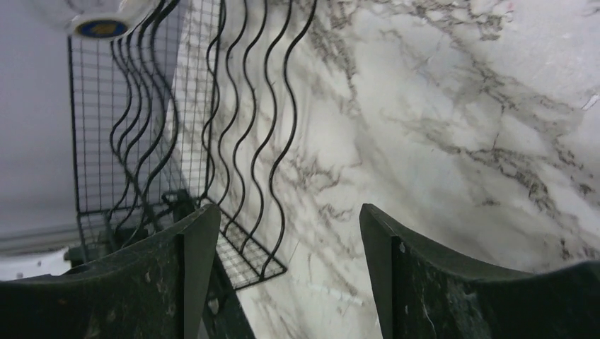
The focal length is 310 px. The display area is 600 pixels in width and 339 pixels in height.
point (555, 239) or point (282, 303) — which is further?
point (282, 303)

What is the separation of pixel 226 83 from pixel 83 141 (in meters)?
0.359

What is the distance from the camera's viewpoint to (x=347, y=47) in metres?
0.217

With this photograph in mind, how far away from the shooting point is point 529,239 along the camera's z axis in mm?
139

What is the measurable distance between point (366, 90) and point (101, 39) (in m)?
0.172

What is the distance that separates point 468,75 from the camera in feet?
0.511

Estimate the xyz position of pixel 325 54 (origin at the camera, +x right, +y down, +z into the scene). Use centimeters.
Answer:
(1.8, -8.9, 23.4)

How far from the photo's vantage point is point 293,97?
0.267 m

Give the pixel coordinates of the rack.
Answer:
[177,106]

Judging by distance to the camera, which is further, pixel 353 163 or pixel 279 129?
pixel 279 129

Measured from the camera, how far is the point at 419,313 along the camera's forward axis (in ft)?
0.248

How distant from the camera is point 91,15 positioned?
0.555 feet

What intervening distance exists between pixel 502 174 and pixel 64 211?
756 mm

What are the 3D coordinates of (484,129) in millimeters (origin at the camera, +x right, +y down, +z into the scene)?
(91, -21, 152)

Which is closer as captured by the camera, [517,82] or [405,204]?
[517,82]

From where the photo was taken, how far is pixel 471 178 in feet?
0.516

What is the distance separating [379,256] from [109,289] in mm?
85

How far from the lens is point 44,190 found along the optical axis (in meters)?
0.577
